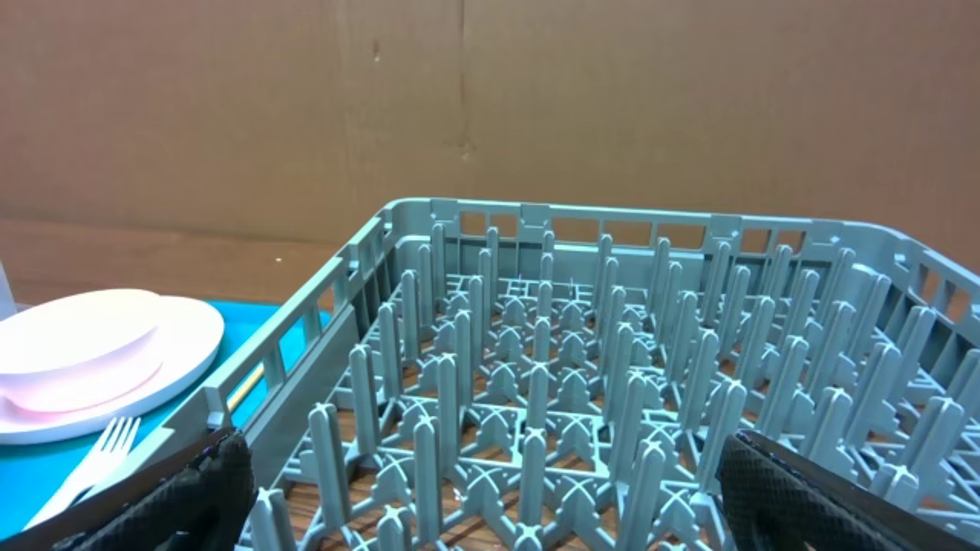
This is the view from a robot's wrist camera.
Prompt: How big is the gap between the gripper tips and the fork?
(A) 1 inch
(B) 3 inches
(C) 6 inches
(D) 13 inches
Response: D

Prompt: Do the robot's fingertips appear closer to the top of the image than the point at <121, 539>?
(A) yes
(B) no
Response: A

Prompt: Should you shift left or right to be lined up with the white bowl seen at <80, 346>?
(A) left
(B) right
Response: A

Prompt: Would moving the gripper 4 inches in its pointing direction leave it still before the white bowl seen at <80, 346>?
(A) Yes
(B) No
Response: A

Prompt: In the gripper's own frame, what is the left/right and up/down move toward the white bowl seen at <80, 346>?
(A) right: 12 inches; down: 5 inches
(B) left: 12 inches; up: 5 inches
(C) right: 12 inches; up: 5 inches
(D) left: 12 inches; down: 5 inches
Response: D

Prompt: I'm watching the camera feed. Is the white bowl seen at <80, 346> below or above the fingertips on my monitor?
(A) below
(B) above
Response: B

